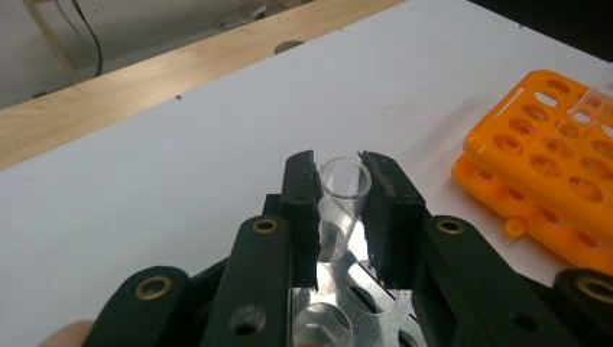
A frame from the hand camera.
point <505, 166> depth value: 18.2 centimeters
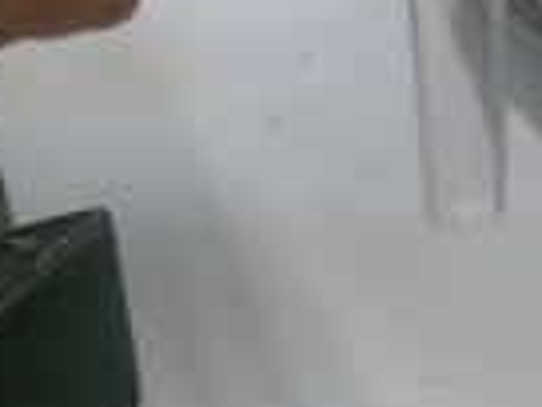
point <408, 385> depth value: 25.4 centimeters
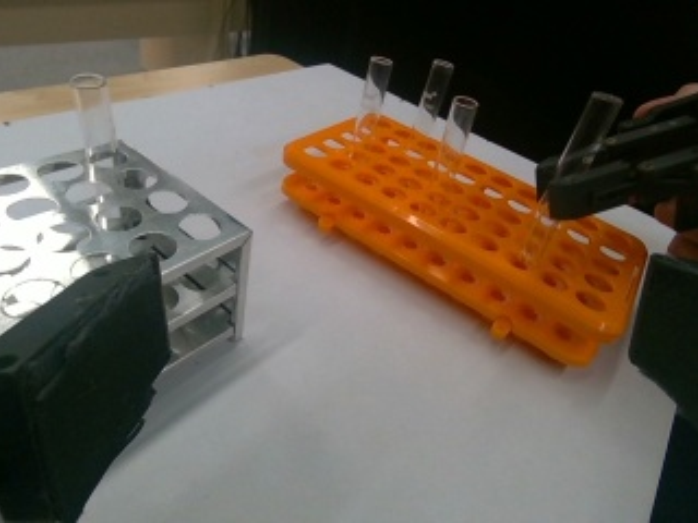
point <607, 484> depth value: 23.6 centimeters
